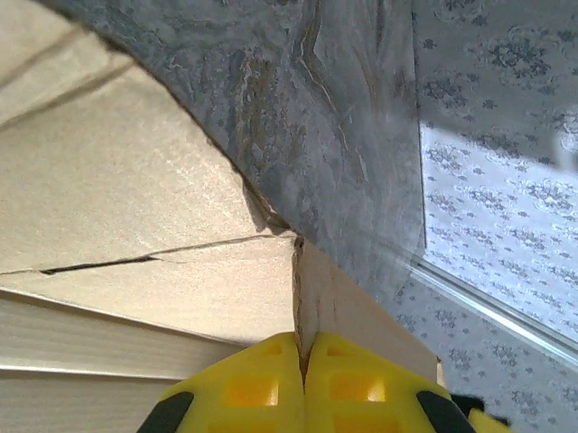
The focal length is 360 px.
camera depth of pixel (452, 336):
0.768 meters.
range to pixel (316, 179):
0.332 meters.
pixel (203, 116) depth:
0.212 meters.
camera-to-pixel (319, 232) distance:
0.382 meters.
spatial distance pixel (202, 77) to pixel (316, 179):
0.158 meters.
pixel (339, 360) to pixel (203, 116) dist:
0.178 meters.
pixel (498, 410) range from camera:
0.679 meters.
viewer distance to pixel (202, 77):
0.200 meters.
